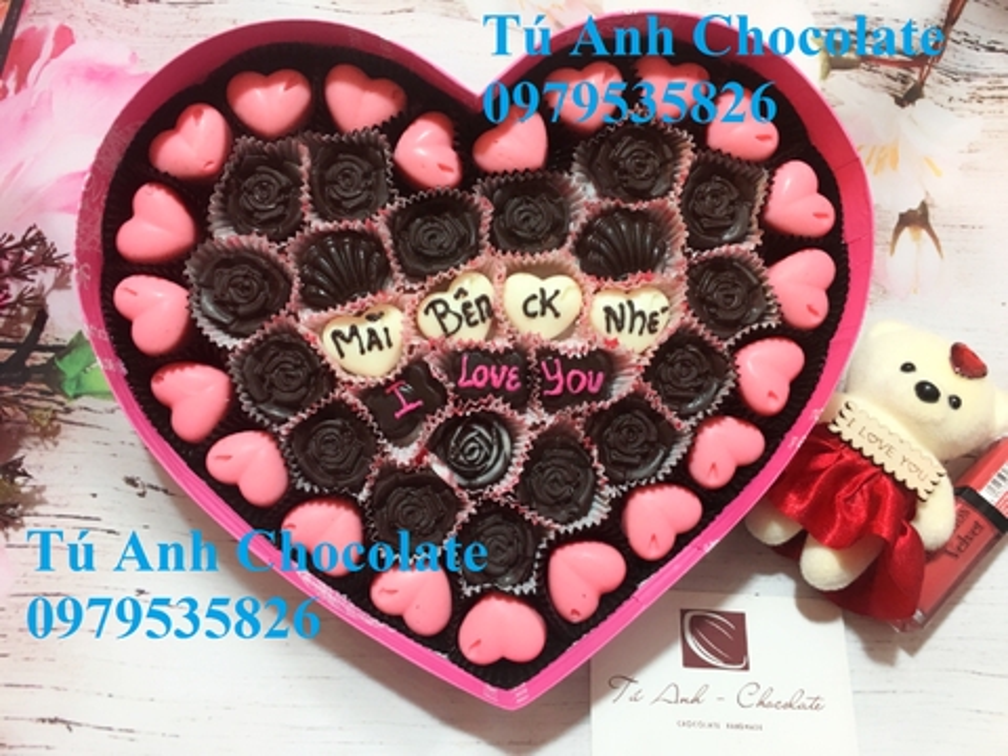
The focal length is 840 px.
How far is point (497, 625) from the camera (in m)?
0.28
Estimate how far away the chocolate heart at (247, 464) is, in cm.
30.7
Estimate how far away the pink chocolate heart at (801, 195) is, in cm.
30.2
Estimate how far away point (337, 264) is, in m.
0.28
